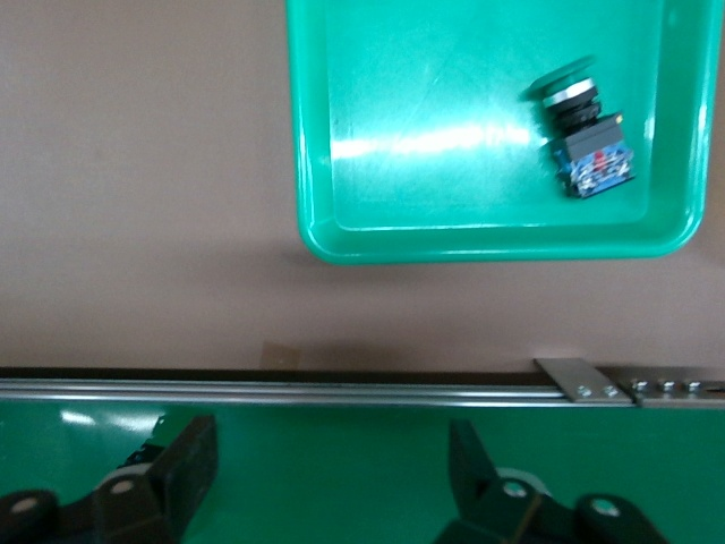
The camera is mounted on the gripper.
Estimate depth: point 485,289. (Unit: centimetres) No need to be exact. 31 centimetres
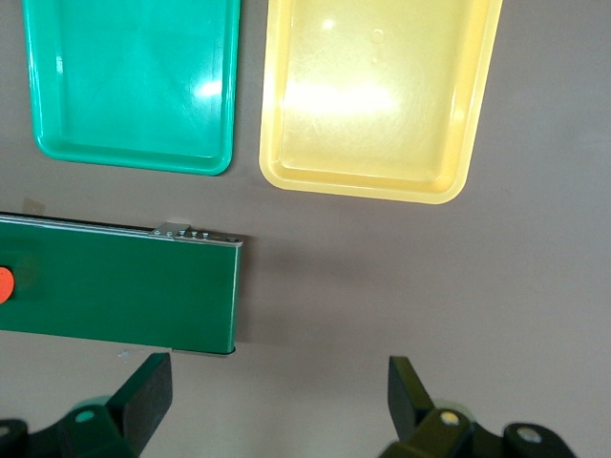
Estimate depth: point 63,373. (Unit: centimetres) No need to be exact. 58 centimetres
